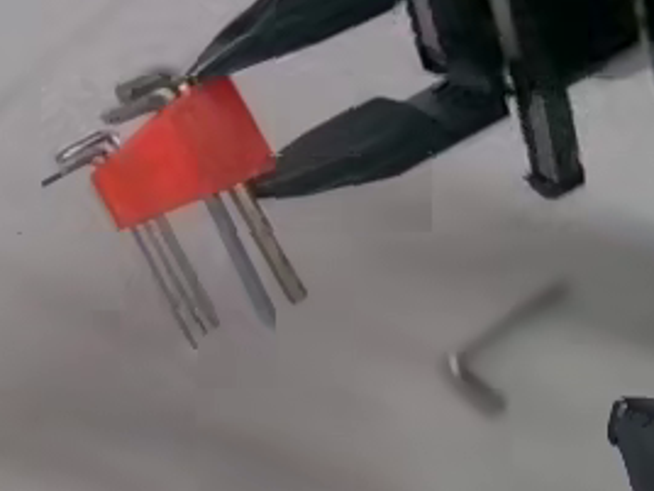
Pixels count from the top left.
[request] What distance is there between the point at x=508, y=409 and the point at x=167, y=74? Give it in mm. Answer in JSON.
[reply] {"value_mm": 150}
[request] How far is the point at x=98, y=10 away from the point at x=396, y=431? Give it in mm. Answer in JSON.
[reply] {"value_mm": 278}
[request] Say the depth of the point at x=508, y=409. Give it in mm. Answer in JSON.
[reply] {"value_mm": 309}
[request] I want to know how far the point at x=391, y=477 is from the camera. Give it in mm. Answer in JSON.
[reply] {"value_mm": 280}
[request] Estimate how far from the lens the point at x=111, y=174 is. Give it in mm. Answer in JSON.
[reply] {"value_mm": 251}
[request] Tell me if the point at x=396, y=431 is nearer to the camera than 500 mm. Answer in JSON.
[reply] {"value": true}
